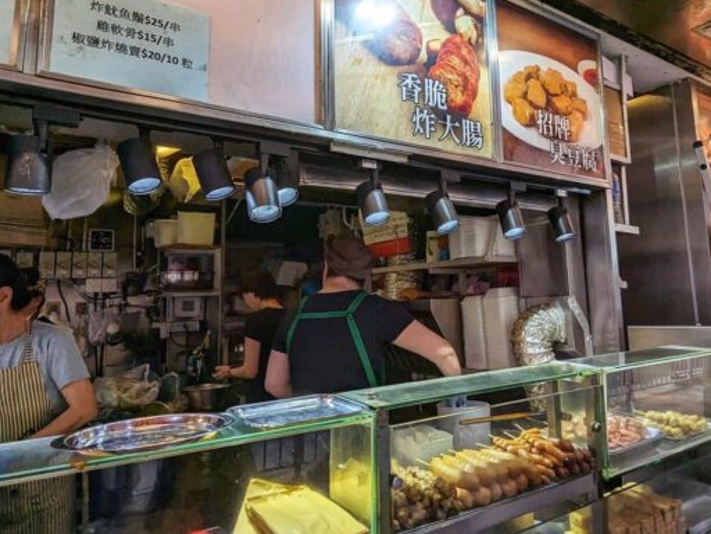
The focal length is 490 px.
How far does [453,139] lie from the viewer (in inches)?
86.4

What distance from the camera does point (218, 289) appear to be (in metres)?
4.96

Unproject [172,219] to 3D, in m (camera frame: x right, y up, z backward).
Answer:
(-1.66, 0.46, -4.67)

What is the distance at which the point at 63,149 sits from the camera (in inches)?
122

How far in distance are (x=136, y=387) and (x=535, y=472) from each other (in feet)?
10.2

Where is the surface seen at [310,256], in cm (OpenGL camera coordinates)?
(-41, 12, -478)

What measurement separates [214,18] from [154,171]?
21.9 inches

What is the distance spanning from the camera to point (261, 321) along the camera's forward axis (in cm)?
351

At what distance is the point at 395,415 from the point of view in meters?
1.76

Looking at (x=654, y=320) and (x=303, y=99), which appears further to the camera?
(x=654, y=320)

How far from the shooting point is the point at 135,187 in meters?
1.60

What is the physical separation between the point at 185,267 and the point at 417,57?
339 centimetres

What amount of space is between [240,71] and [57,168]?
2.36ft

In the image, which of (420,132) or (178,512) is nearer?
(178,512)

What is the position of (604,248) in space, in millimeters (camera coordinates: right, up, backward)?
(1517, 120, -2868)

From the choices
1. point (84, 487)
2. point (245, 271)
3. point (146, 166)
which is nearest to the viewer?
point (84, 487)

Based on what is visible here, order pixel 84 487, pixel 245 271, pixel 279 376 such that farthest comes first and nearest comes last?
1. pixel 245 271
2. pixel 279 376
3. pixel 84 487

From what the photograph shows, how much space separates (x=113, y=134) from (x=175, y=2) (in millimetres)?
503

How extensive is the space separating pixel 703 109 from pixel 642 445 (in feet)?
9.78

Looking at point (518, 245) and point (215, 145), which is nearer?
point (215, 145)

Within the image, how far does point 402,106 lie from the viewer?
6.74 ft

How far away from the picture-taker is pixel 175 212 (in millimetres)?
4790

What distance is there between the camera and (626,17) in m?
2.70
